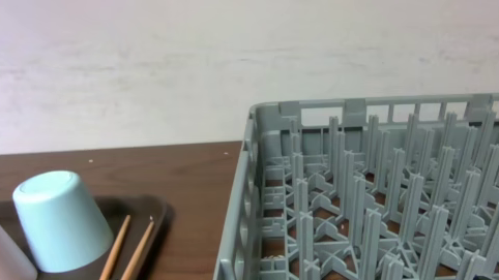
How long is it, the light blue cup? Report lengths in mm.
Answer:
It comes to about 98 mm.
